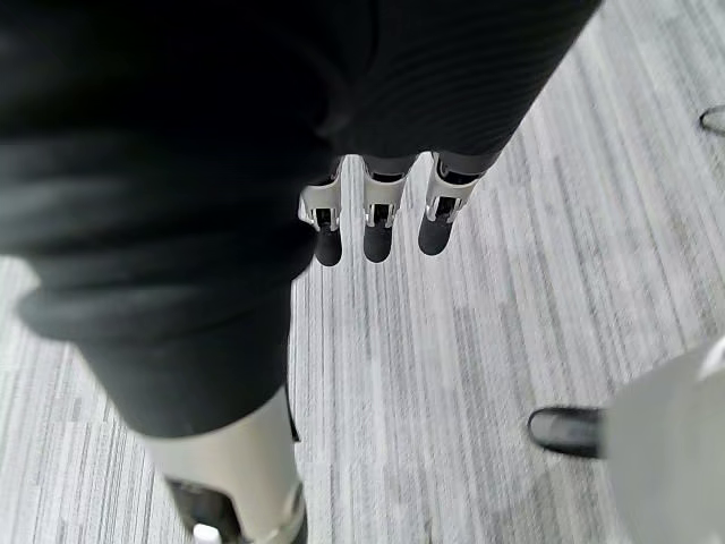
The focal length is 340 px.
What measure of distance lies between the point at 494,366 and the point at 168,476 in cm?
54.3

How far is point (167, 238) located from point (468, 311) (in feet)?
1.845

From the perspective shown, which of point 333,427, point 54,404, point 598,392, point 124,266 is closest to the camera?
point 124,266

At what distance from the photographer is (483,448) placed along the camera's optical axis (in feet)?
1.686

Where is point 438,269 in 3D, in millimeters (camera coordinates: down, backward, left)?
(-31, -596, -146)

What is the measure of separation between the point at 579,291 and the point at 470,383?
8.52 inches

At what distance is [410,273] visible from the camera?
2.004 feet

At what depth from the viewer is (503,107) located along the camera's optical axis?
72mm

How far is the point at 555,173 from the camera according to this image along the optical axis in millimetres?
571

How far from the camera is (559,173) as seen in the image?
56.9cm

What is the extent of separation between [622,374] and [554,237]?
0.726ft

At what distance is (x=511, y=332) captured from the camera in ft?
1.765

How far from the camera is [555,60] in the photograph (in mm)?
64

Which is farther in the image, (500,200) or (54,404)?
(54,404)

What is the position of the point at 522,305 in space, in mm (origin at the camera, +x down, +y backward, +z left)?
(29, -542, -265)

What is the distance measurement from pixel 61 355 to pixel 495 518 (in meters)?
1.137

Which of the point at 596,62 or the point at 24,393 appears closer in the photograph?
the point at 596,62

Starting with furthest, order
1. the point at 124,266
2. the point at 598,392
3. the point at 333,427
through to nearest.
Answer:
the point at 333,427 > the point at 598,392 > the point at 124,266

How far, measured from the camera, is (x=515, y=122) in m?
0.080

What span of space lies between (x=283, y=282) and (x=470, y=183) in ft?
0.324

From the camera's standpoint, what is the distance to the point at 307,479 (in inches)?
23.25

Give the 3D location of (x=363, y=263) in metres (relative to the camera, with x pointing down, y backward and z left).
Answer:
(-0.044, -0.648, -0.015)

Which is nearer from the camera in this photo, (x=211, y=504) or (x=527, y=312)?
(x=211, y=504)
